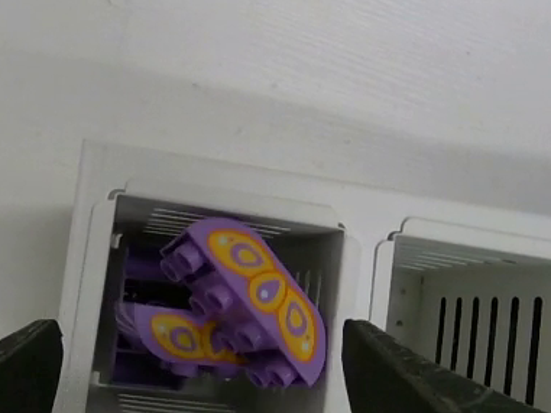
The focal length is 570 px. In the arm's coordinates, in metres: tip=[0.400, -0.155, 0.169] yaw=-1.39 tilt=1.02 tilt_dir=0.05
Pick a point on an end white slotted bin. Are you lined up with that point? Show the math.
End white slotted bin: at (490, 290)
Going straight down, the gripper lands at: (176, 333)
Gap right in the image ≈ 0.142 m
Gap up in the image ≈ 0.018 m
Image right, in the arm's axes = (cos(yaw), sin(yaw)) = (cos(-1.39), sin(-1.39)) = (0.180, -0.984)
Image up, in the arm's axes = (-sin(yaw), cos(yaw)) = (0.984, 0.180)
Move = gap right × image right + gap up × image up = 0.142 × (0.180, -0.984) + 0.018 × (0.984, 0.180) = (0.043, -0.136) m
Goal = tip + move = (0.400, -0.155) + (0.043, -0.136) = (0.443, -0.291) m
Distance to move = √(0.043² + (-0.136)²) = 0.143 m
Lined up (within 0.02 m)? 0.143 ≥ 0.02, so no
